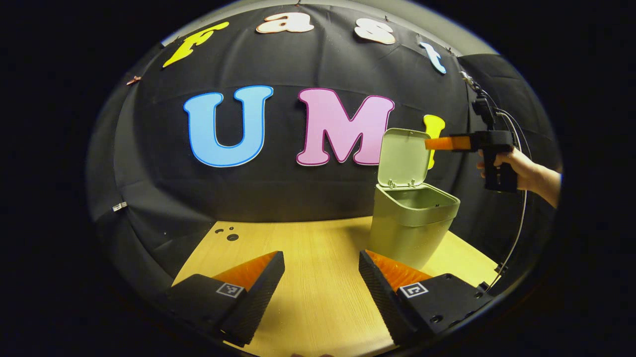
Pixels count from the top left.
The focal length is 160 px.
<question>Is it the case that pixel (401,261) is closer to the camera than pixel (331,79)?</question>
<answer>Yes</answer>
<question>Is it the case that pixel (247,166) is closer to the camera than pixel (359,275)?</question>
<answer>No</answer>
<question>distance pixel (414,93) and pixel (359,275)</question>
<answer>32 inches</answer>
<question>What's the depth to pixel (414,93)?</question>
<answer>19 inches</answer>
